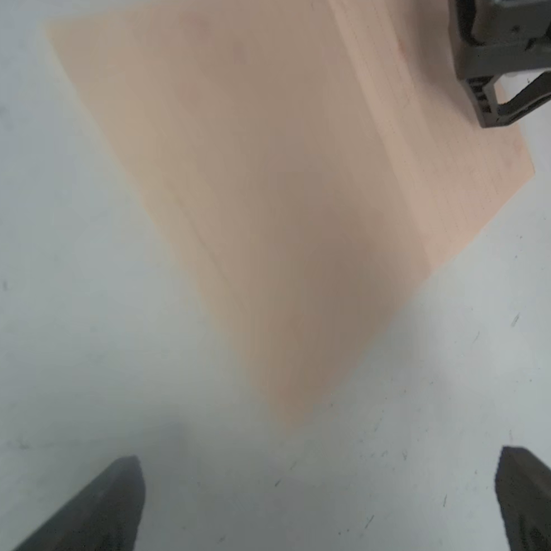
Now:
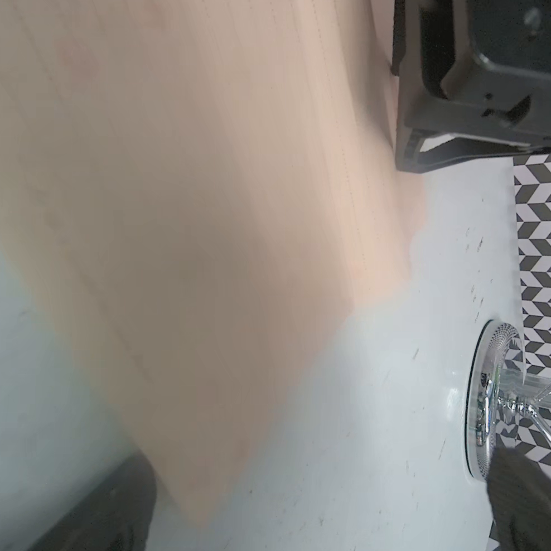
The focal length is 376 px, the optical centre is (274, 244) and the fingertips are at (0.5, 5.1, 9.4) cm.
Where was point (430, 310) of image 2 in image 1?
[529, 276]
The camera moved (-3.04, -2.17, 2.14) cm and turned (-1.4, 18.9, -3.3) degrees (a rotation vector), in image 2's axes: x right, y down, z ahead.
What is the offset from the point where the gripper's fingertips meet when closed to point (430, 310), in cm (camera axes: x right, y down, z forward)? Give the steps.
Match in image 1: (529, 276)
Lens distortion: small
Corrected for the turn = (529, 276) rotated by (1.4, -18.9, 3.3) degrees = (375, 272)
Parallax in x = 375 - 430 = -55 px
Pixels from centre = 375 - 274 = 101 px
Depth = (focal length · move right - pixels from centre · move ahead) / parallax = (376 · (-3.04) - 101 · 2.14) / (-55) = (-1143.04 - 216.14) / (-55) = -1359.18 / (-55) = 24.7 cm
Right of the camera ≈ 10.3 cm
Down from the camera ≈ 4.0 cm
From the fingertips = (right, down, depth) - fingertips = (10.3, 4.0, 24.7) - (0.5, 5.1, 9.4) = (9.8, -1.1, 15.3) cm
Between the fingers? no
